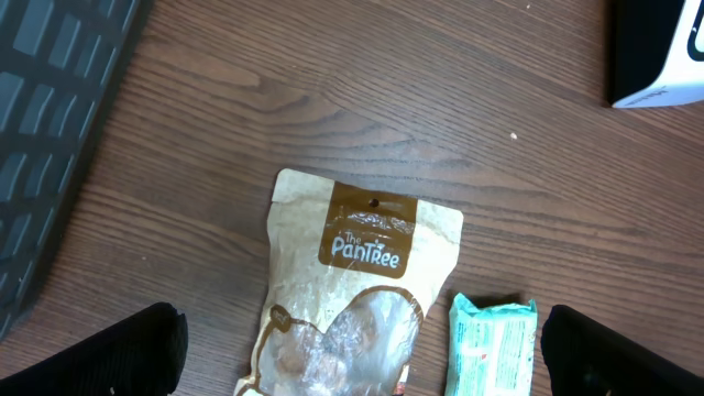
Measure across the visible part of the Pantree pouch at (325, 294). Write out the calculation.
Actual size ≈ 12.6 cm
Edge pixels: (270, 284), (424, 313)
Size in pixels = sqrt((424 - 270)^2 + (313 - 284)^2) = 157 px
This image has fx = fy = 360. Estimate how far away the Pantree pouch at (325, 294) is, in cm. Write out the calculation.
Depth = focal length * actual size / size in pixels = 360 * 12.6 / 157 = 28.9 cm
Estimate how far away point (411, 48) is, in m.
0.295
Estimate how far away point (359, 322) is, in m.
0.272
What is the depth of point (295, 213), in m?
0.271
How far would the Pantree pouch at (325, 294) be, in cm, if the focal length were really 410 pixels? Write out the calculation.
Depth = focal length * actual size / size in pixels = 410 * 12.6 / 157 = 32.9 cm
